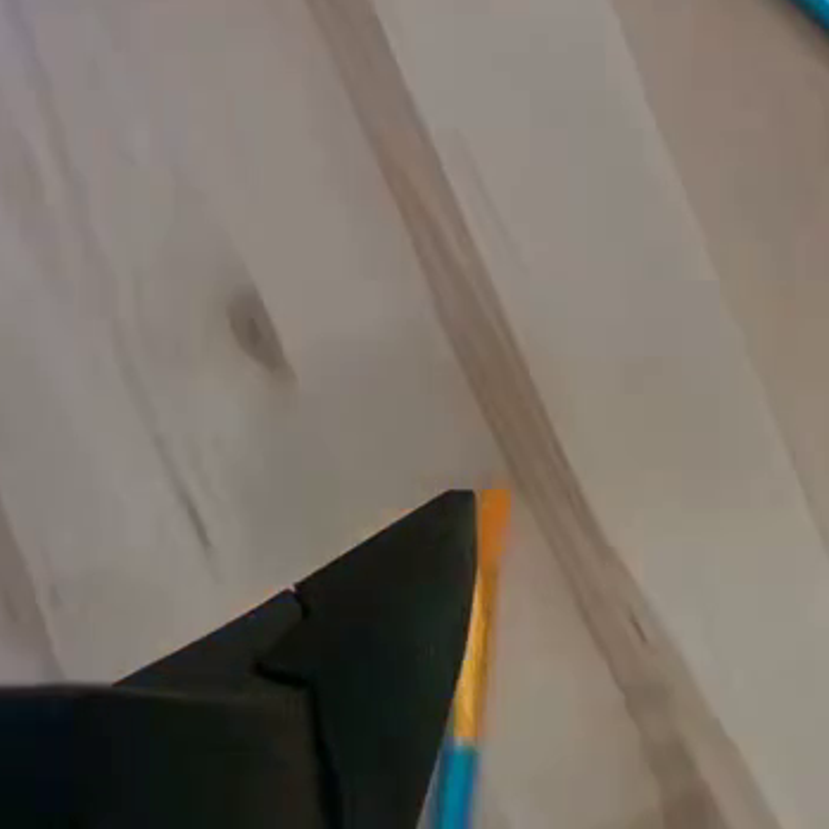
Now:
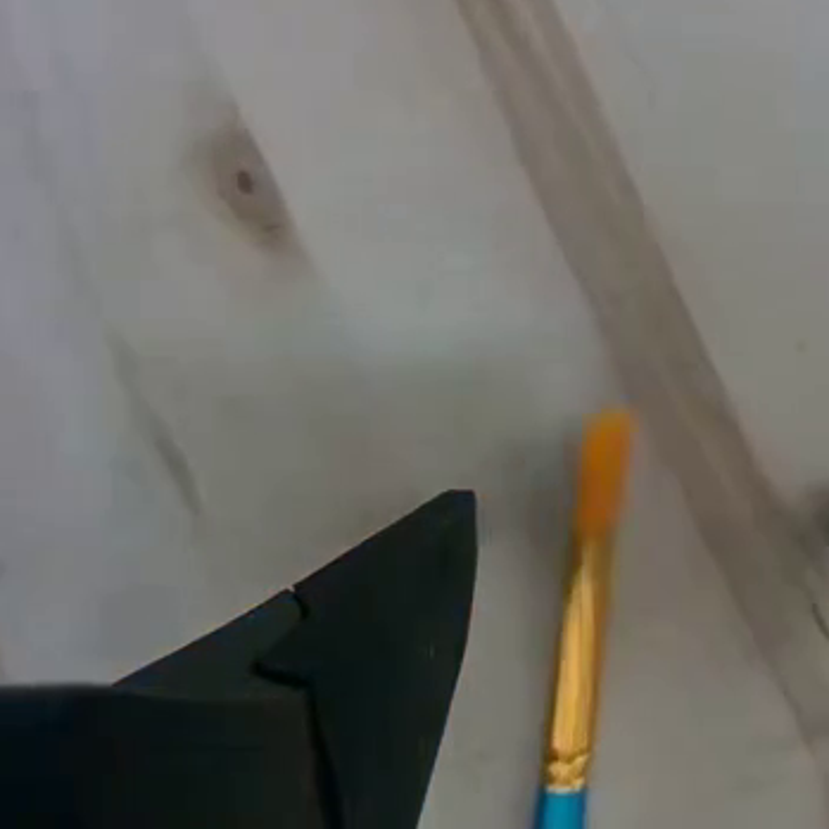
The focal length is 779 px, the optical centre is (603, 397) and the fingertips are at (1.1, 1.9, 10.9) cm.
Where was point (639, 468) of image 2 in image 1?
[517, 526]
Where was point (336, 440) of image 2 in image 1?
[310, 501]
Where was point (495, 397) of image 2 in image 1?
[419, 475]
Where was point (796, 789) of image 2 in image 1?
[624, 749]
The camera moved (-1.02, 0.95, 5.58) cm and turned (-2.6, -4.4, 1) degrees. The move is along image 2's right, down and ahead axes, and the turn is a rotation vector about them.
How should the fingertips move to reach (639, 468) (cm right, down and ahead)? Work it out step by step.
In image 1: (517, 526)
Lens distortion: small
With the camera's turn undone = (517, 526) rotated by (2.6, 4.4, -1) degrees = (579, 490)
Parallax in x = 579 - 639 = -60 px
Pixels from centre = 579 - 603 = -24 px
Depth = (focal length · move right - pixels from centre · move ahead) / parallax = (779 · (-1.02) - (-24) · 5.58) / (-60) = (-794.58 - (-133.92)) / (-60) = -660.66 / (-60) = 11.0 cm
Right of the camera = (x - centre x) · depth / focal length = (639 - 603) · 11.0 / 779 = 0.5 cm
Down from the camera = (y - centre y) · depth / focal length = (468 - 397) · 11.0 / 779 = 1.0 cm
Offset = (right, down, depth) - fingertips = (0.5, 1.0, 11.0) - (1.1, 1.9, 10.9) = (-0.6, -0.9, 0.1) cm
Would the fingertips close on that exact spot? yes
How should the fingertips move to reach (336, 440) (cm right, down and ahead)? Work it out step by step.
In image 1: (310, 501)
Lens distortion: small
With the camera's turn undone = (310, 501) rotated by (2.6, 4.4, -1) degrees = (379, 467)
Parallax in x = 379 - 336 = 43 px
Pixels from centre = 379 - 603 = -224 px
Depth = (focal length · move right - pixels from centre · move ahead) / parallax = (779 · (-1.02) - (-224) · 5.58) / 43 = (-794.58 - (-1249.92)) / 43 = 455.34 / 43 = 10.6 cm
Right of the camera = (x - centre x) · depth / focal length = (336 - 603) · 10.6 / 779 = -3.6 cm
Down from the camera = (y - centre y) · depth / focal length = (440 - 397) · 10.6 / 779 = 0.6 cm
Offset = (right, down, depth) - fingertips = (-3.6, 0.6, 10.6) - (1.1, 1.9, 10.9) = (-4.7, -1.3, -0.3) cm
Would the fingertips close on that exact spot? maybe
